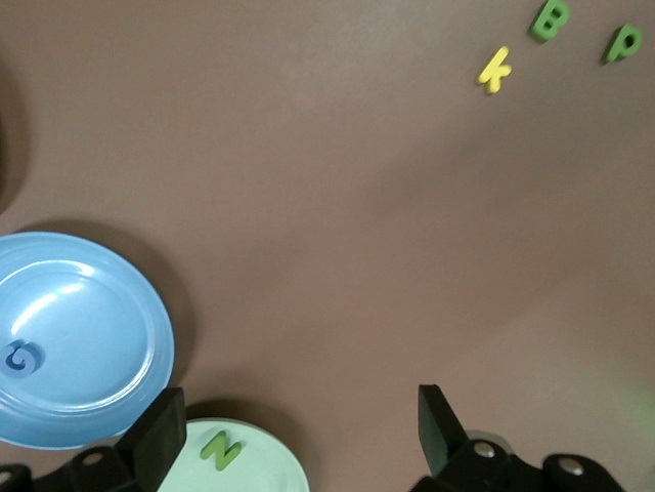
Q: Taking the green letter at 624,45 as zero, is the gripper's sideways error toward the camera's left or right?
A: Left.
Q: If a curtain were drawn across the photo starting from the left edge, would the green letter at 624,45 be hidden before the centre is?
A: No.
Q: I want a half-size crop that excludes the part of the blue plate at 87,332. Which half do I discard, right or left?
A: Left.
